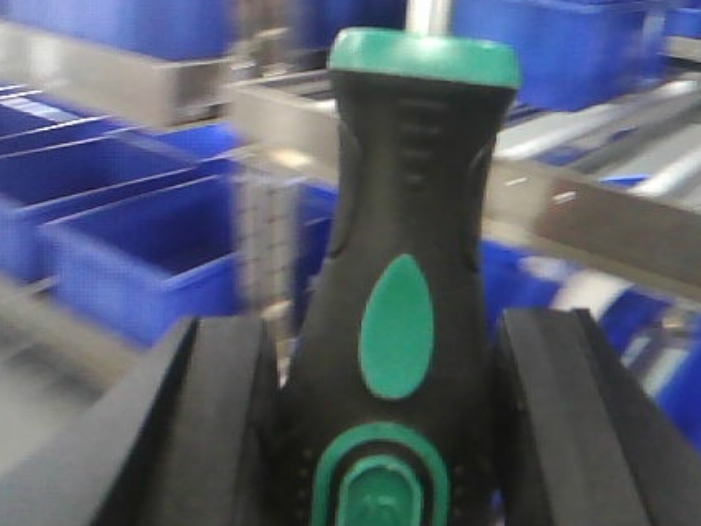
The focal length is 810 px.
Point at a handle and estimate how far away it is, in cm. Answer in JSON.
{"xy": [386, 480], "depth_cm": 9.9}
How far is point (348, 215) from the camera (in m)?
0.109
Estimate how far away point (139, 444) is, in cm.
8.1
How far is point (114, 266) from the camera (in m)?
1.403
